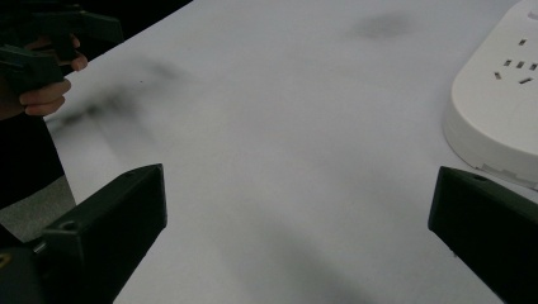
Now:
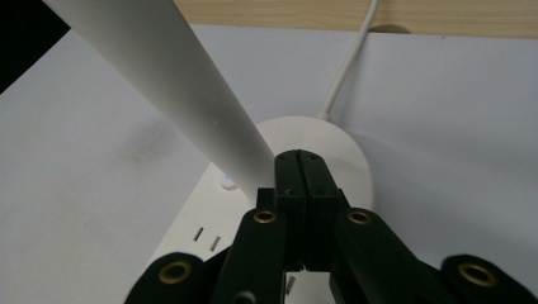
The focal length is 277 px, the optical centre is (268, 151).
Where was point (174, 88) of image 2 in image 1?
out of view
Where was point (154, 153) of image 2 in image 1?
[391, 31]
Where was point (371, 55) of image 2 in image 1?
out of view
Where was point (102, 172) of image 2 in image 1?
[332, 43]
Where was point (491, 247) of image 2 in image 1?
out of view
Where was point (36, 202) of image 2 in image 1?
[261, 60]
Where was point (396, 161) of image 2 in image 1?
out of view
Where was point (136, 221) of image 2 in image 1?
[391, 67]
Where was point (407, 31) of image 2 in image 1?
out of view
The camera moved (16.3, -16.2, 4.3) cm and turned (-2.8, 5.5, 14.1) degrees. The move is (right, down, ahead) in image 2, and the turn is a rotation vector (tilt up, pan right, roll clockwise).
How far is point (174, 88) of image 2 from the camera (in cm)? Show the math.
Match in image 1: out of view, so can't triangulate
Estimated depth ≈ 7.3 cm
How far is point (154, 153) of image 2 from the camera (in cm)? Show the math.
Match in image 1: (391, 31)
Lens distortion: small
Corrected for the turn = (391, 31) rotated by (2.8, -5.5, -14.1) degrees = (329, -4)
Parallax in x = 329 - 154 = 175 px
Pixels from centre = 329 - 268 = 61 px
Depth = (focal length * move right - pixels from centre * move ahead) / parallax = (277 * 16.3 - 61 * 4.3) / 175 = (4515.1 - 262.3) / 175 = 4252.8 / 175 = 24.3 cm
